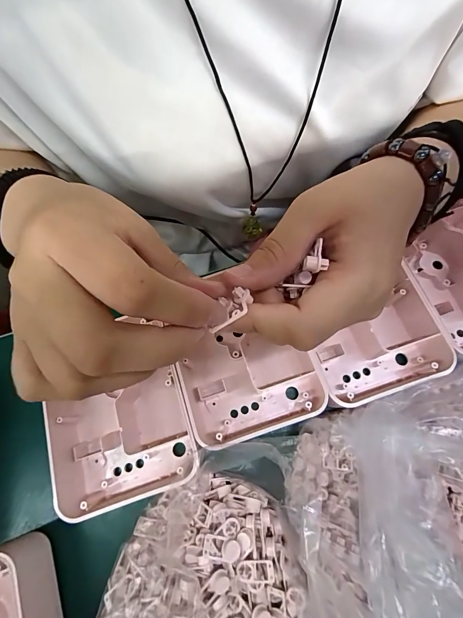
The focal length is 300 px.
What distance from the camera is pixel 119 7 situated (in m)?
0.136

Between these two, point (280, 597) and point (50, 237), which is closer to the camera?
point (50, 237)

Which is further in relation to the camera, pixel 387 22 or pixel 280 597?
pixel 280 597

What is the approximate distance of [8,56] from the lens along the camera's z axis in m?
0.156

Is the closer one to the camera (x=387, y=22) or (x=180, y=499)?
(x=387, y=22)

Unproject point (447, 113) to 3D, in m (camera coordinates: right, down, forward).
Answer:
(0.158, -0.142, 0.221)

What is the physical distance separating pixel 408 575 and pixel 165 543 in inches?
5.88

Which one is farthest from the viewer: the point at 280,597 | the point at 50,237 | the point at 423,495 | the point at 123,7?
the point at 280,597

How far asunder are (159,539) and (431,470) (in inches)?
7.07

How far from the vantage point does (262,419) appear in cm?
24.3

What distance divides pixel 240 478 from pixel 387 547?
0.101 meters

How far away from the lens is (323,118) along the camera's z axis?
0.611ft

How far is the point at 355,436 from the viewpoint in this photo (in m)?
0.194

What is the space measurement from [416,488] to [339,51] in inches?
9.30

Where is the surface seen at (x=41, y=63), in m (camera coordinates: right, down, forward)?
(-0.097, -0.125, 0.154)

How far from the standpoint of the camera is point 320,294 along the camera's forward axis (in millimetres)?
118

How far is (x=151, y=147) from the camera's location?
18.7 cm

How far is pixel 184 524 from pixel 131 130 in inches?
10.12

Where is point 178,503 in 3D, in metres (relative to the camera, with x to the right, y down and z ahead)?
(-0.038, 0.139, 0.216)

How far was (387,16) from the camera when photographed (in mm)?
152

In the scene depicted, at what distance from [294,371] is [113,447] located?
6.22 inches

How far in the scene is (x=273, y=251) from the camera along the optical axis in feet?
0.429

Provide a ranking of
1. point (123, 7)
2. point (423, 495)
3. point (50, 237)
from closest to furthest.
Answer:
point (50, 237) < point (123, 7) < point (423, 495)
